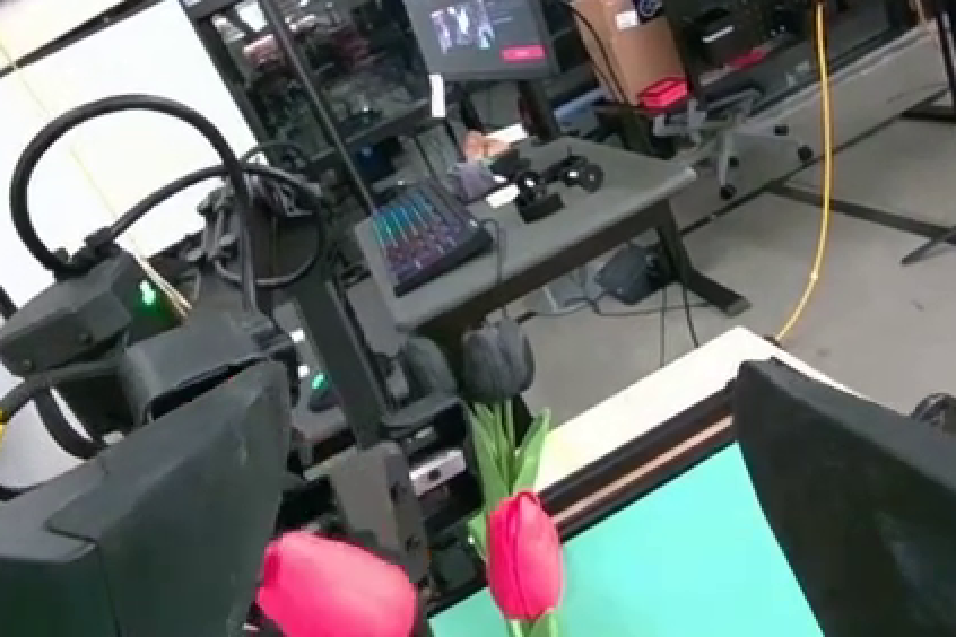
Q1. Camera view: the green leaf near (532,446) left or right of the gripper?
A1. Right!

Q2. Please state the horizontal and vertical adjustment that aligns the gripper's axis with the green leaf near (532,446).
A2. Move the gripper 1.2 in to the right and 7.6 in down.

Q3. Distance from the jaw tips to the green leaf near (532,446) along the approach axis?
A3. The green leaf near (532,446) is 10.6 in ahead.

